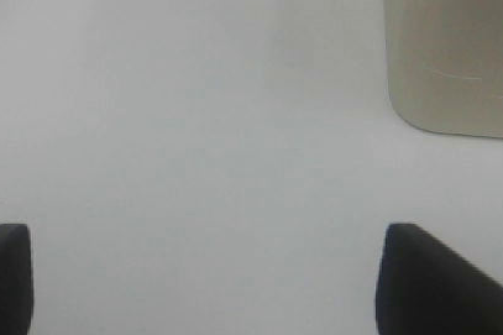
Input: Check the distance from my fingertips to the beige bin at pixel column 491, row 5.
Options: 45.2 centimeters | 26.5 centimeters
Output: 26.5 centimeters
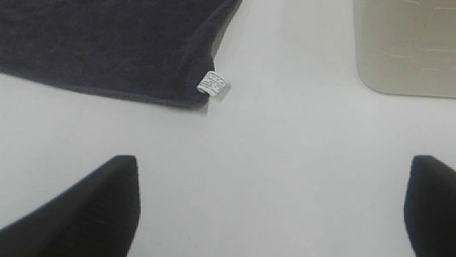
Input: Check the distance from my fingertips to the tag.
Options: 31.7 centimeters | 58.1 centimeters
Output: 31.7 centimeters
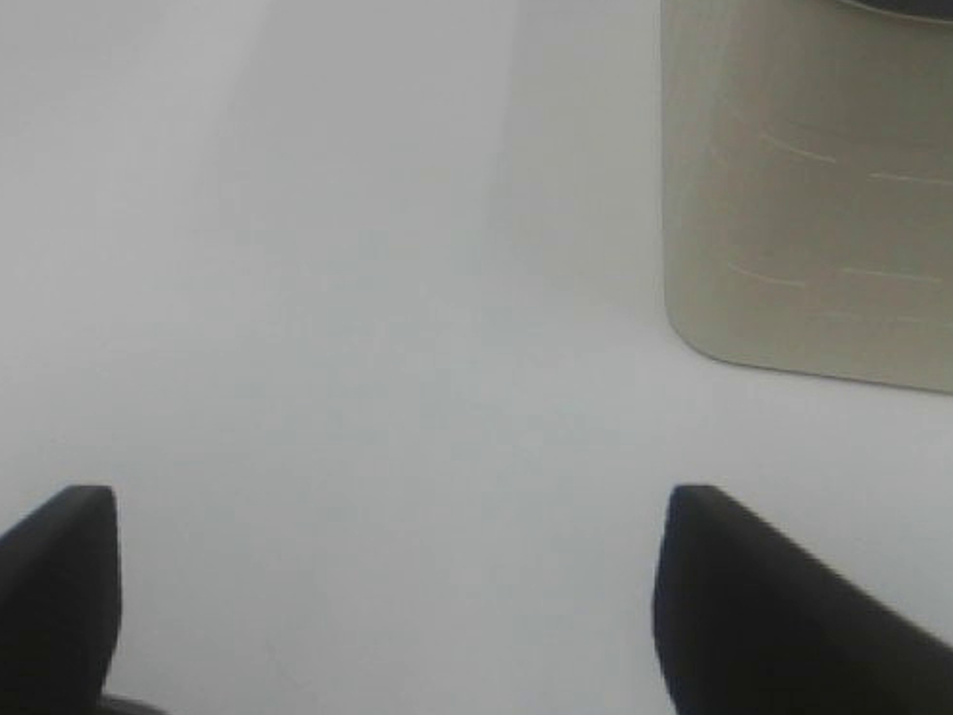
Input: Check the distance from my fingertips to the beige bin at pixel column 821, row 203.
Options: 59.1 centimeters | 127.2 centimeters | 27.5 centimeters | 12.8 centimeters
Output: 27.5 centimeters
